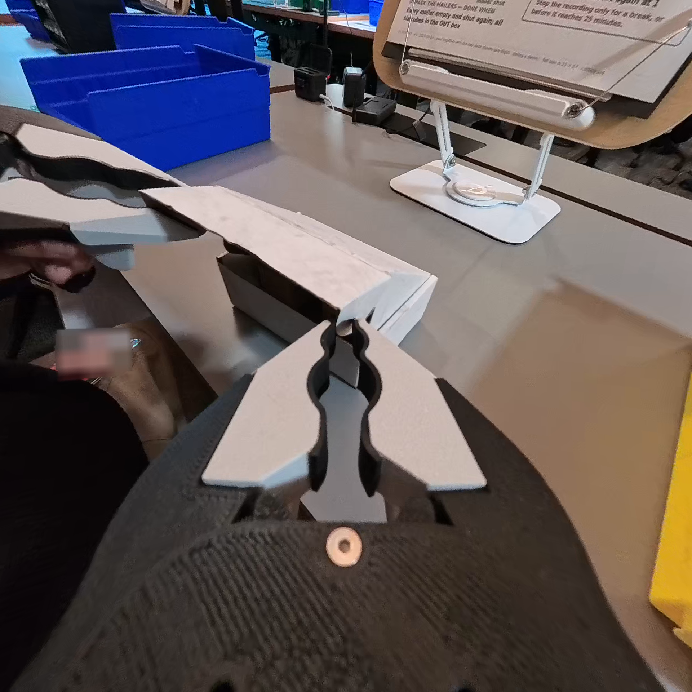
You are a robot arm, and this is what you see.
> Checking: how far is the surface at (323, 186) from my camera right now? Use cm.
44.9 cm
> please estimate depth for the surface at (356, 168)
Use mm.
494 mm
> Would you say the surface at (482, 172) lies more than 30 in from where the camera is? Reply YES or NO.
NO
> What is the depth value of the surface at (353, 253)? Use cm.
16.6 cm
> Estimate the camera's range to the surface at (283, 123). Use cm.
61.1 cm
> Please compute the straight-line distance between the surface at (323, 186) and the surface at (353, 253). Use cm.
34.5 cm
